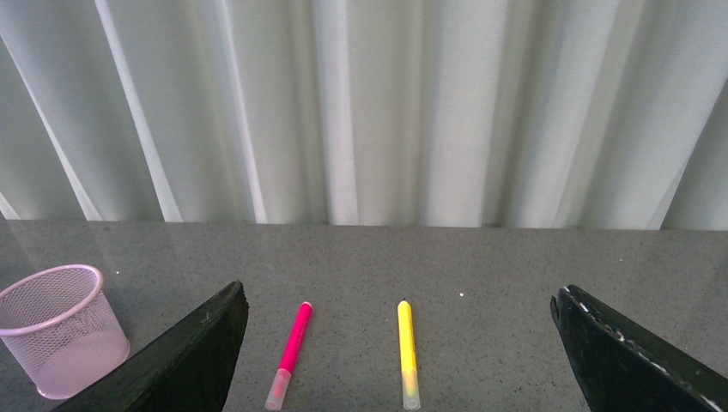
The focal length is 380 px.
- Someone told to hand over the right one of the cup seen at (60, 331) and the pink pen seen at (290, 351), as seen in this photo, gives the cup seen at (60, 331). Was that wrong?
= yes
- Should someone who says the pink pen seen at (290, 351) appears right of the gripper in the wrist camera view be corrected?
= yes
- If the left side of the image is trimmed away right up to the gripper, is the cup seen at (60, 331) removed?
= yes
